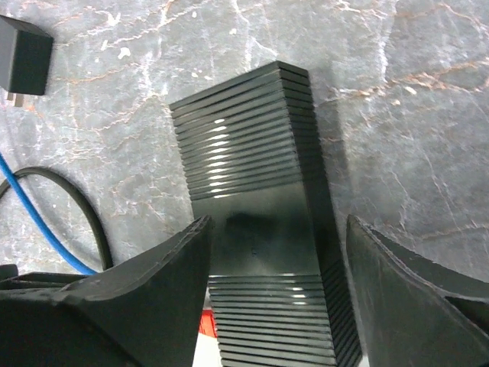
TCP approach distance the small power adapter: 0.151 m.
